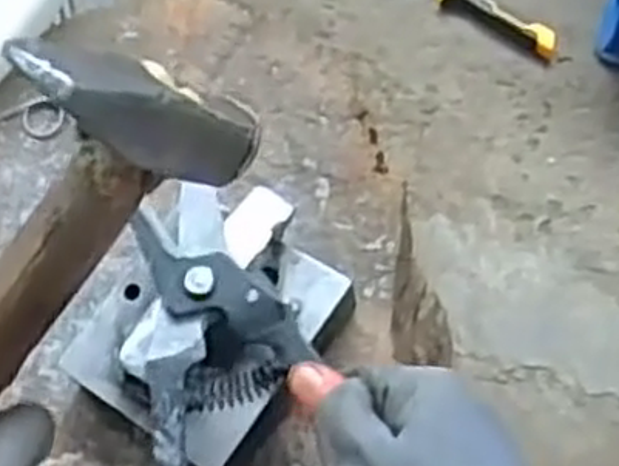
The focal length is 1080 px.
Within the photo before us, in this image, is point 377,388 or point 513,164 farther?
point 513,164

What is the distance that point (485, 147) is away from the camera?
0.825m

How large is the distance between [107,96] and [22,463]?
10.7cm

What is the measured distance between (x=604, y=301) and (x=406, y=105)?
0.720 ft

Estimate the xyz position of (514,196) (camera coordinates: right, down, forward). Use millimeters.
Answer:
(154, -27, 808)

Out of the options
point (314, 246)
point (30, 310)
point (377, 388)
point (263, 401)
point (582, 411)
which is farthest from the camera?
point (582, 411)

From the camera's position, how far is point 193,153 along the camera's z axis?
0.280m

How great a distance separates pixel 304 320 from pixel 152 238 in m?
0.068

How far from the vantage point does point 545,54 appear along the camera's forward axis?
33.50 inches

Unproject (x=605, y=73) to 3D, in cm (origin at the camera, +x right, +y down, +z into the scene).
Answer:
(23.2, -12.5, 84.1)

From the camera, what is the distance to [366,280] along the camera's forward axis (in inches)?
18.57

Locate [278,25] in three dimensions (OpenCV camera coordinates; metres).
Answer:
(-0.015, -0.100, 0.522)

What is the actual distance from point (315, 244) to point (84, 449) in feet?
0.431

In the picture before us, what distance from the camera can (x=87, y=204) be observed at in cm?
26.6

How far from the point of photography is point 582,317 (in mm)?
751

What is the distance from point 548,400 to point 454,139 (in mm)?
213

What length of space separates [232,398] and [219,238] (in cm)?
6.2

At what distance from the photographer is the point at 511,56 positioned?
0.857m

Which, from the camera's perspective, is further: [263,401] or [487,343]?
[487,343]

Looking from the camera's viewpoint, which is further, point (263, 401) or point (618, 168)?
point (618, 168)

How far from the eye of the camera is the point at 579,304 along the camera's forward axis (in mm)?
754

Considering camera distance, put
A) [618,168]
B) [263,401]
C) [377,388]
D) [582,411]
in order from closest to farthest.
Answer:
1. [377,388]
2. [263,401]
3. [582,411]
4. [618,168]

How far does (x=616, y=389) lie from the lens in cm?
74.0
